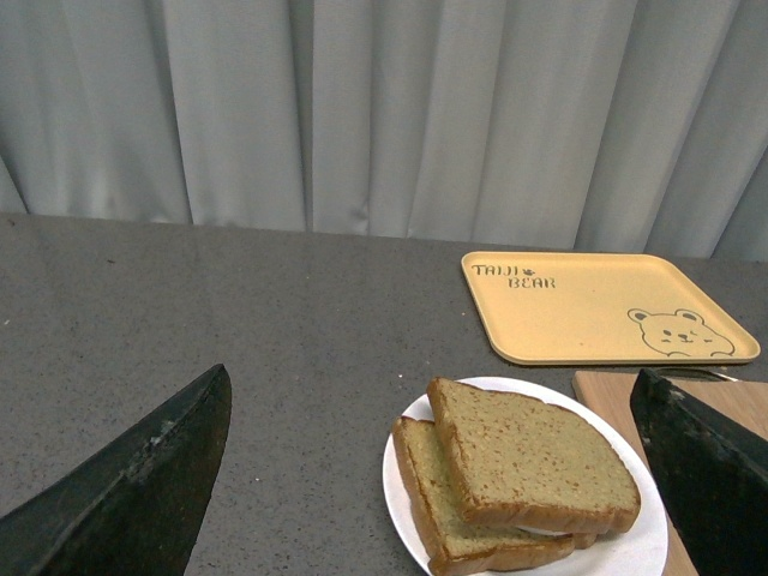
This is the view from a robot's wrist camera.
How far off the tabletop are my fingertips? about 25.4 centimeters
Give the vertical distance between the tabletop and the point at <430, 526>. about 4.3 centimeters
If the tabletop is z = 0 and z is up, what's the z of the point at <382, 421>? about 0.0 centimeters
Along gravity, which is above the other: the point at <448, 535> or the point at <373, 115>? the point at <373, 115>
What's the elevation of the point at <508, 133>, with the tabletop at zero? about 16.9 centimeters
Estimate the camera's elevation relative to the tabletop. about 32.4 centimeters
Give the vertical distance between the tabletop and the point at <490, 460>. about 7.6 centimeters
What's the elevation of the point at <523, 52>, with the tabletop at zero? about 26.8 centimeters
